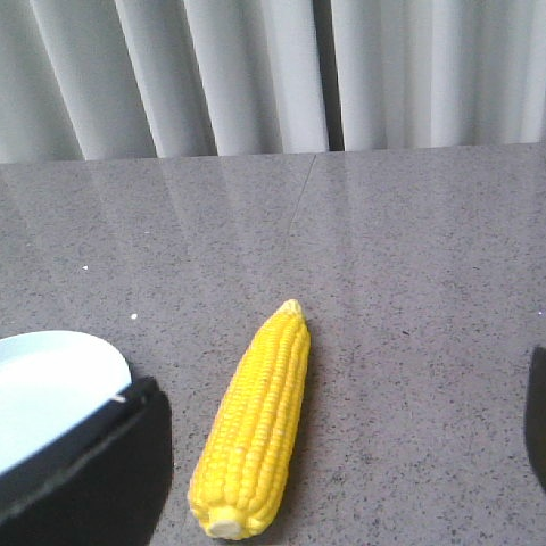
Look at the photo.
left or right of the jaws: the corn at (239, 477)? left
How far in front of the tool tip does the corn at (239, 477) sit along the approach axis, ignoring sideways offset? 5.2 inches
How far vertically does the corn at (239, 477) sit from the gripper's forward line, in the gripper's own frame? down 5.3 inches
